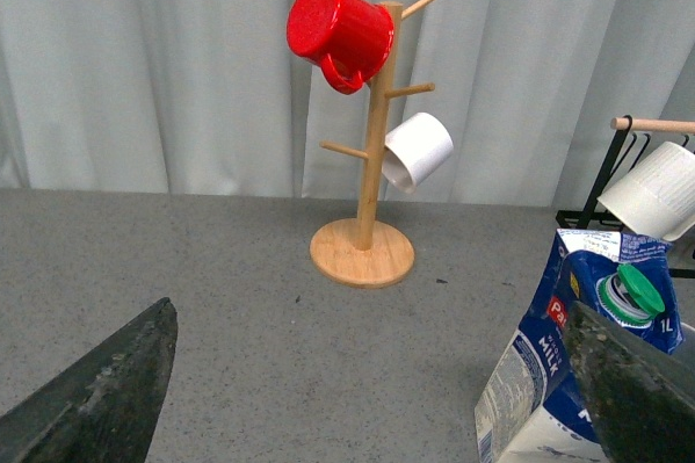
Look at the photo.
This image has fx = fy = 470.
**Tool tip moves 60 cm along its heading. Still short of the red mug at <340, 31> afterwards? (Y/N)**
N

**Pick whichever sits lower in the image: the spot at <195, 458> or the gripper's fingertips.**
the spot at <195, 458>

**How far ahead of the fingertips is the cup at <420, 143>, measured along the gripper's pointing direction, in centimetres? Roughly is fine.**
around 41 cm

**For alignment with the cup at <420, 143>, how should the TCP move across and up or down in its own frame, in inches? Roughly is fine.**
right by 4 in and down by 4 in

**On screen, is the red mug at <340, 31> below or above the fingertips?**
above

